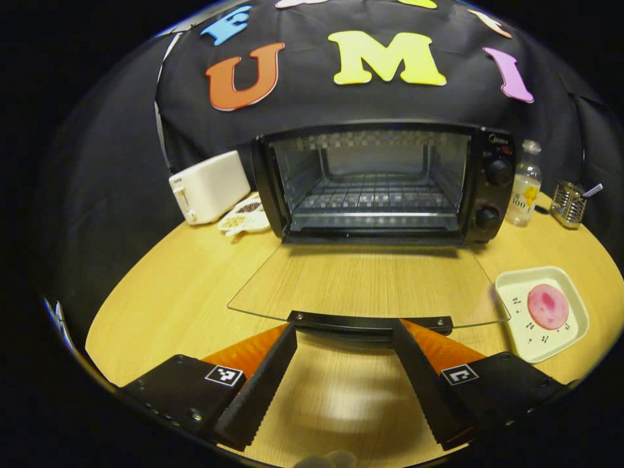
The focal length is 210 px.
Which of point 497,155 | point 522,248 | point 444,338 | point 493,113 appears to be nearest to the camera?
point 444,338

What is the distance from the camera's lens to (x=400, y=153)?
0.420m

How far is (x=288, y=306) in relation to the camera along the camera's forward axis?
22.7 centimetres

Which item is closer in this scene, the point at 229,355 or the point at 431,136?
the point at 229,355

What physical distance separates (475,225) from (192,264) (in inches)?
18.15

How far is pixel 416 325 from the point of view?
0.118m

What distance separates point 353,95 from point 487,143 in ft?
1.484

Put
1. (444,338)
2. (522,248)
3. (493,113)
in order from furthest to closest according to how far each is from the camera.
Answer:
(493,113) > (522,248) > (444,338)

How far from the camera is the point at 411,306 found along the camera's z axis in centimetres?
18.7

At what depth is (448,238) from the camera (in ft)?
0.761

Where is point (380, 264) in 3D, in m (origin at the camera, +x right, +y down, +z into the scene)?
(0.088, 0.046, 0.256)

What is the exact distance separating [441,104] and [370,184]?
38.1 cm

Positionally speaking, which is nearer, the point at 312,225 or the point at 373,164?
the point at 312,225

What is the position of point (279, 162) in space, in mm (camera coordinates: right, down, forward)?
(-47, -111, 268)

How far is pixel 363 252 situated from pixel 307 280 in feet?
0.298

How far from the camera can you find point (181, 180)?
15.52 inches

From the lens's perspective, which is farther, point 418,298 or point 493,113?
point 493,113

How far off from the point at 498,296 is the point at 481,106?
2.018ft

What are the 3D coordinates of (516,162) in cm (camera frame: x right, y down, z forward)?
(22.9, -10.0, 13.6)

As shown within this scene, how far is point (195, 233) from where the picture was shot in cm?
45.4

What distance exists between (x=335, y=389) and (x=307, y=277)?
16.0 centimetres

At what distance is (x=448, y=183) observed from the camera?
0.257m

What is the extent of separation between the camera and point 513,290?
14.8 centimetres
